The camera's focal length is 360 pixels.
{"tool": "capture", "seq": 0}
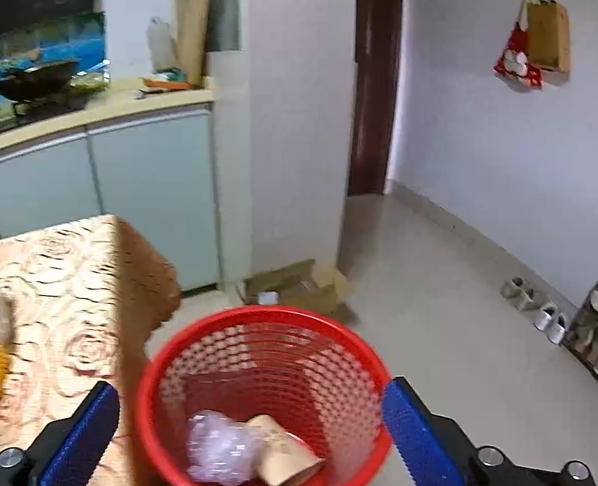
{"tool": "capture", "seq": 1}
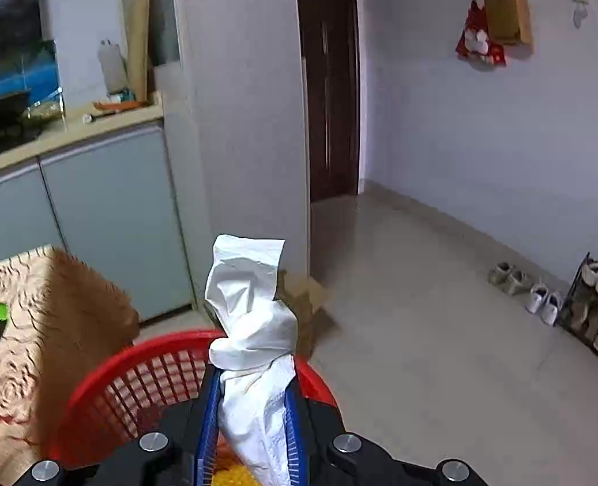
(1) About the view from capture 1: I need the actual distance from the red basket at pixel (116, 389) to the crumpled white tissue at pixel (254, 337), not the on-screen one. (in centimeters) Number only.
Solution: 21.4
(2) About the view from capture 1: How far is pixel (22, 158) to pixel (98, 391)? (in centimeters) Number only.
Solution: 87.1
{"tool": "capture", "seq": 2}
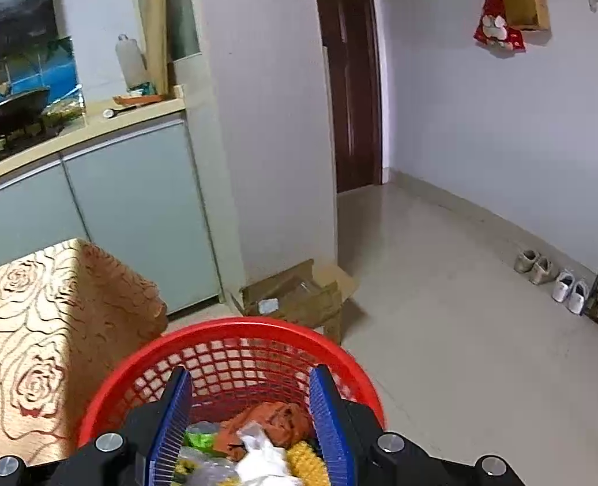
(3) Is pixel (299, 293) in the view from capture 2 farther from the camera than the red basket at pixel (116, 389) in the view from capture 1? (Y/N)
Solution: Y
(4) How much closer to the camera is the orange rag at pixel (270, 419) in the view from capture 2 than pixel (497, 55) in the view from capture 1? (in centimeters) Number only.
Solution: 102.7
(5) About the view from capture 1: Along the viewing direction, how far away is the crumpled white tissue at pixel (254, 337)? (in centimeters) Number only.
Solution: 10.8
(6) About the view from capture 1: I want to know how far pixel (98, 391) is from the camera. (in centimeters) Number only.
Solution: 23.1
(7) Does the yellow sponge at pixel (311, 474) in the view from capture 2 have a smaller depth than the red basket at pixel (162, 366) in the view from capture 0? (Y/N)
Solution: Y
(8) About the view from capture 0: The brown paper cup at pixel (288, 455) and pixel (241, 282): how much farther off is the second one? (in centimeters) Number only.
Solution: 76.1
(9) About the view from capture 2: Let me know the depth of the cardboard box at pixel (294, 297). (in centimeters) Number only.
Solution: 105.1
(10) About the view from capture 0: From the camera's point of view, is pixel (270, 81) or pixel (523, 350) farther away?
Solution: pixel (523, 350)
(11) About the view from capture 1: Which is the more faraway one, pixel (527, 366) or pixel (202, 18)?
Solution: pixel (527, 366)
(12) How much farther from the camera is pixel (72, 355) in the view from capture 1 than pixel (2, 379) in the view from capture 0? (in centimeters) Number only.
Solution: 10.1
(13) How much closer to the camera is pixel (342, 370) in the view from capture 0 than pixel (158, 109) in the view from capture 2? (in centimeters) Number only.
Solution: 59.8
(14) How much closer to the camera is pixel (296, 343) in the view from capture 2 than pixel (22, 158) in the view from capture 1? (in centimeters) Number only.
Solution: 47.2
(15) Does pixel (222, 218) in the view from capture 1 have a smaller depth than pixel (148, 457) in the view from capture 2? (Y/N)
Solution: N
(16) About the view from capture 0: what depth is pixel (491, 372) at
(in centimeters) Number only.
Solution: 111.8
